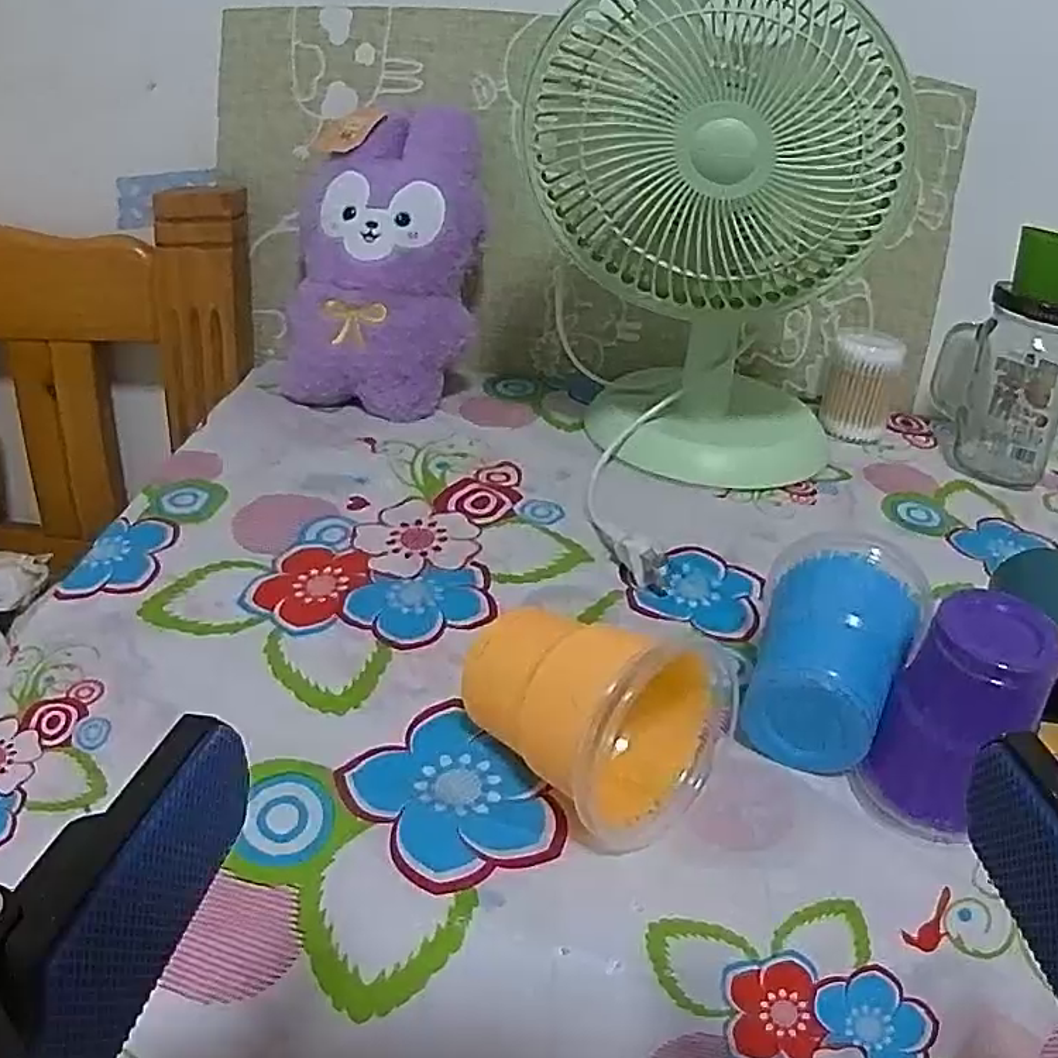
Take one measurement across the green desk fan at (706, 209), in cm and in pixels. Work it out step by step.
Real span ~ 20.2 cm
Edges: (522, 153), (863, 258)
Span in pixels = sqrt((863 - 522)**2 + (258 - 153)**2) = 357 px
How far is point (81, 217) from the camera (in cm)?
62.0
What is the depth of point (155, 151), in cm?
60.5
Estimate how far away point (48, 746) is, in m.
0.281
